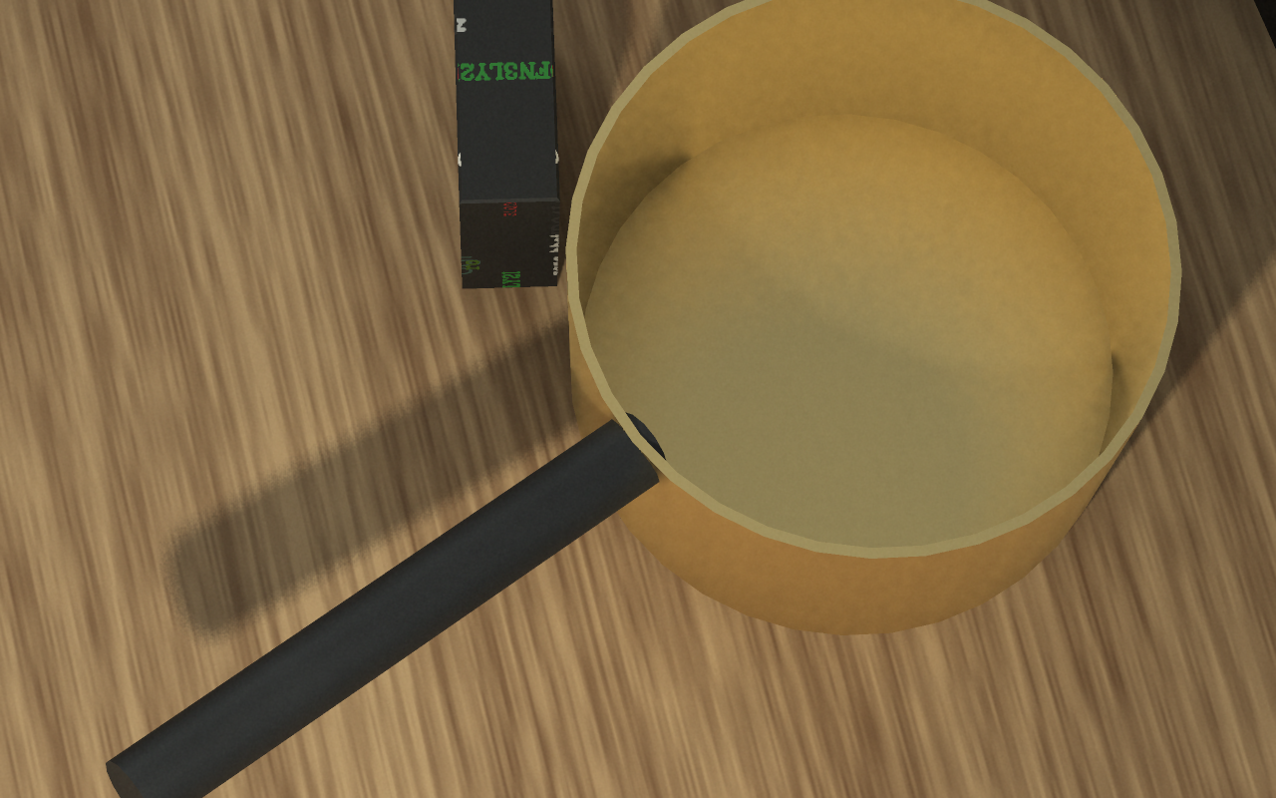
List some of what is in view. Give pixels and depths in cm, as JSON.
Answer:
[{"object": "box", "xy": [506, 143], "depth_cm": 109.9}]

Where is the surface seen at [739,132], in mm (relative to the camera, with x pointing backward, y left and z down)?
(-1177, -31, -81)

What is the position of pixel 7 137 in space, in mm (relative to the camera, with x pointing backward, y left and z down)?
(-1175, 190, -79)

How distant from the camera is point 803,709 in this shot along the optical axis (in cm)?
112.9

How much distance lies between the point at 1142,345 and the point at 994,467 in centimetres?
6.7

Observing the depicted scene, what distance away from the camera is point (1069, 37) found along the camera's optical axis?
119.5cm

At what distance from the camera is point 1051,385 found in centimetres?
115.7

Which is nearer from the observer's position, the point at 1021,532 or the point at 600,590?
the point at 1021,532

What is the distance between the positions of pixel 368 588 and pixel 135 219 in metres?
0.192

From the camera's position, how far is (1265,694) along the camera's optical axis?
113.5 centimetres

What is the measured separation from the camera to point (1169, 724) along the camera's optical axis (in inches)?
44.54

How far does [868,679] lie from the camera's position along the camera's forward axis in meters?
1.132

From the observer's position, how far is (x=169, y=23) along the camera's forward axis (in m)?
1.188

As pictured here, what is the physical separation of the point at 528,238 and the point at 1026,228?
0.156 meters

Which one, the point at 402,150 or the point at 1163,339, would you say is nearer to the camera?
the point at 1163,339

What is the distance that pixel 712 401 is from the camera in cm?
115.2

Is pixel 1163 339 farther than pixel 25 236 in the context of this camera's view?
No

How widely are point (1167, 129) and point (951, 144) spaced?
0.221 ft
